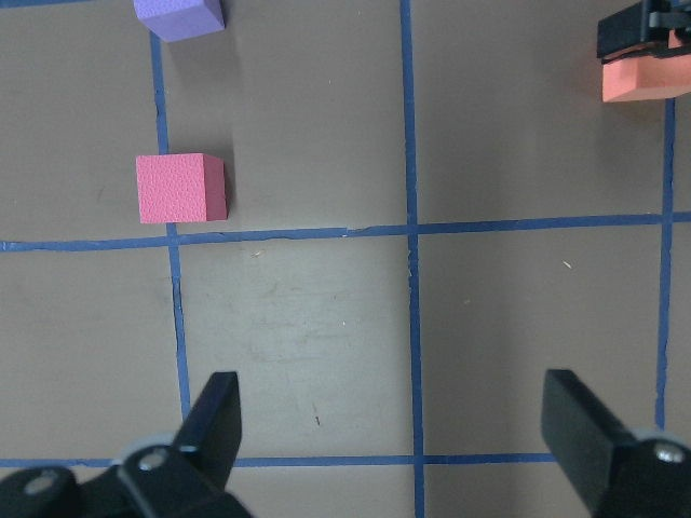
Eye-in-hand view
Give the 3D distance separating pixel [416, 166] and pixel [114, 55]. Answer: 31.1 centimeters
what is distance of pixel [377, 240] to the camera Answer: 49.5 centimeters
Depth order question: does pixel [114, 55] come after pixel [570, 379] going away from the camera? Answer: yes
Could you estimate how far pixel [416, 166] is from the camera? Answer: 48.4 centimeters
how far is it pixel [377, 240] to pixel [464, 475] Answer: 26.0 centimeters
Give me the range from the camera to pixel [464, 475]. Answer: 52.0 centimeters
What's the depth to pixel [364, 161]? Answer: 48.7 centimeters
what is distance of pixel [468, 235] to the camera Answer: 48.9 centimeters
